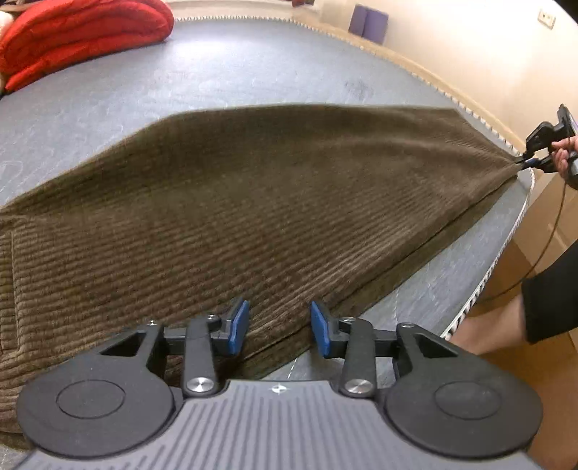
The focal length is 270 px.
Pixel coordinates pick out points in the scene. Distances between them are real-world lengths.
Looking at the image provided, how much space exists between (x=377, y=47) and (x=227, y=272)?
1.198 metres

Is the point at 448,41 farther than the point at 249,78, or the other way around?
the point at 448,41

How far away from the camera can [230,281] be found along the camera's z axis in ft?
0.560

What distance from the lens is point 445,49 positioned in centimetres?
93.1

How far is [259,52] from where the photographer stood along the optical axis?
0.542m

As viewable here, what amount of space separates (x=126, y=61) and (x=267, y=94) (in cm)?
42.1

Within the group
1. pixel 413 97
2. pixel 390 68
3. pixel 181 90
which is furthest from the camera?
pixel 390 68

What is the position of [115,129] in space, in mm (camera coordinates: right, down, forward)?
(-205, -140, 267)

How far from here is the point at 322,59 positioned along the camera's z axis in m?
0.576

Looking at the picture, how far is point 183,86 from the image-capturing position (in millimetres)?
360

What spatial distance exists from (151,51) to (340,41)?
0.787 metres

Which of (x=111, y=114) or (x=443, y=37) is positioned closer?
(x=111, y=114)

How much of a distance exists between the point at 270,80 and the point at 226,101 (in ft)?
0.427

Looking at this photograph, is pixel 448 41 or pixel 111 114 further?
pixel 448 41

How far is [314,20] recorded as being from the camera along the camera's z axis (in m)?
1.097

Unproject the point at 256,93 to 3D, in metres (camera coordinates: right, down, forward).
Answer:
(-0.038, -0.227, 0.364)

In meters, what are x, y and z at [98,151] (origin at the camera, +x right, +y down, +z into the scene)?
(-0.203, -0.102, 0.237)

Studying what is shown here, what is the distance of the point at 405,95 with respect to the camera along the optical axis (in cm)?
50.5

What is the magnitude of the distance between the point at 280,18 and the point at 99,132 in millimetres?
1435

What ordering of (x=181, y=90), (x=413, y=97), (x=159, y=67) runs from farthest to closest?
(x=413, y=97) > (x=159, y=67) > (x=181, y=90)

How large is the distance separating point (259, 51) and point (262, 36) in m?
0.245

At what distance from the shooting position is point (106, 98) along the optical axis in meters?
0.323

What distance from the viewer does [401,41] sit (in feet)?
3.568
